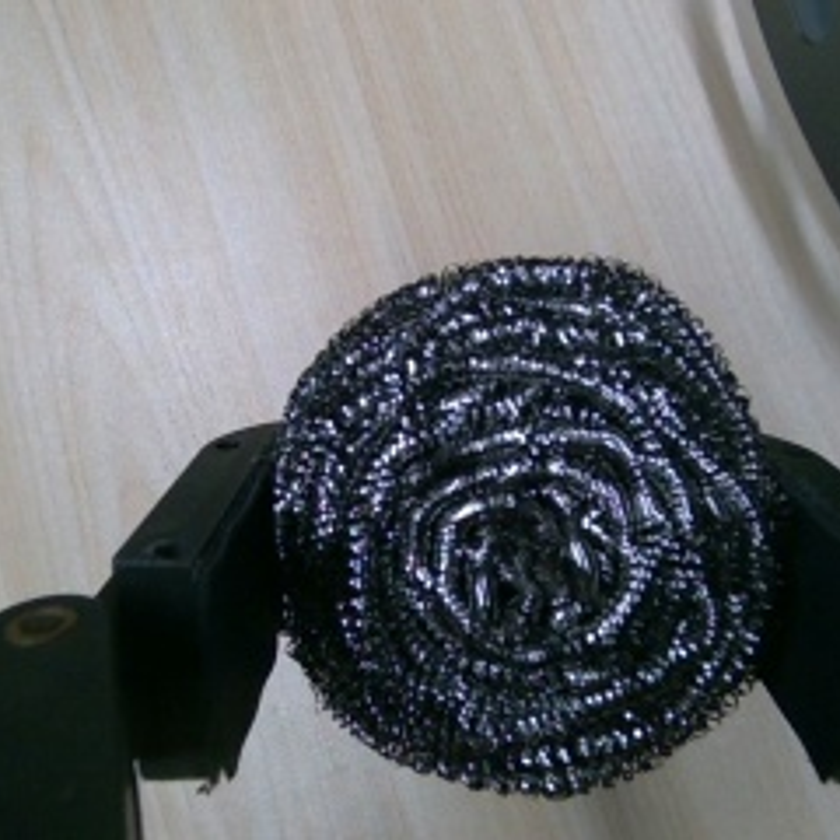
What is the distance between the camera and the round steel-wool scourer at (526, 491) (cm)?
Around 6.4cm.

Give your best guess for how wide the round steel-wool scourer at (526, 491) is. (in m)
I'd put it at 0.045m.

